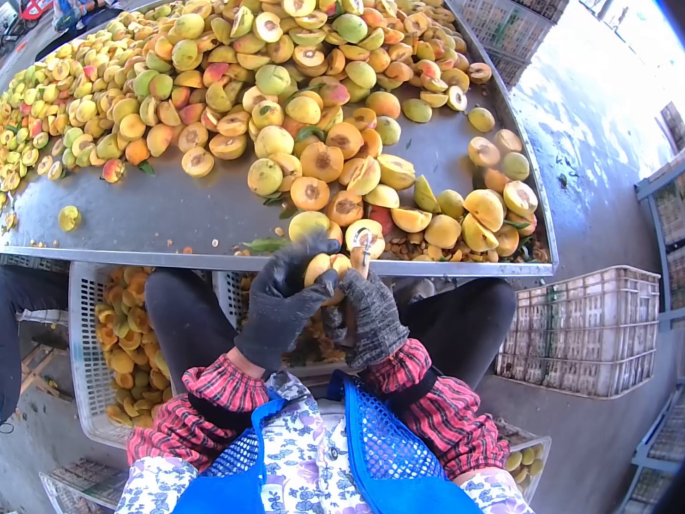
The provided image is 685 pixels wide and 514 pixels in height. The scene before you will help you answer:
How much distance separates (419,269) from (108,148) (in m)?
0.664

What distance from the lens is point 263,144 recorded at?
437 mm

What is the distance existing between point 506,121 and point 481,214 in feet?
1.098

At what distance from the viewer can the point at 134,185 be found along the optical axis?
452 mm

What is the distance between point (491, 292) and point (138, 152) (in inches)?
28.07

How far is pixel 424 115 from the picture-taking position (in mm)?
525

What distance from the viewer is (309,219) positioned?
41.2 cm

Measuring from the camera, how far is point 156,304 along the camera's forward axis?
1.162 feet

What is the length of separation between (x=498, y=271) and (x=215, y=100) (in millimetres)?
576

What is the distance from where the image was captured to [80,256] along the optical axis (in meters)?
0.370

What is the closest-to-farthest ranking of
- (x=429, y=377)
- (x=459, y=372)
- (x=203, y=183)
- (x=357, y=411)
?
(x=357, y=411) → (x=429, y=377) → (x=459, y=372) → (x=203, y=183)

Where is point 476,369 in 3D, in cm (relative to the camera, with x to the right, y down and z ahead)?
(22.6, 18.2, 40.5)

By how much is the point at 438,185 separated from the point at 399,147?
0.105 meters

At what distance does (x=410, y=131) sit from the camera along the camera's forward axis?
1.743ft

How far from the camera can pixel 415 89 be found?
0.568m

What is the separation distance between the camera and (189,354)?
357mm

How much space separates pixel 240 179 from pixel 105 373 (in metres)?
0.725

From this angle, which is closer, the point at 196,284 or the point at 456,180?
the point at 196,284

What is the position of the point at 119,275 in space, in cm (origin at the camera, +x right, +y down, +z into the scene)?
(-60.6, 5.3, 60.1)

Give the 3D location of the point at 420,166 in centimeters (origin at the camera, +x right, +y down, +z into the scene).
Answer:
(15.2, -16.8, 50.8)

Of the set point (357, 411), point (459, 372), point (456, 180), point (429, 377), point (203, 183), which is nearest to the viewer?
point (357, 411)

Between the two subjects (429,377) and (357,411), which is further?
(429,377)
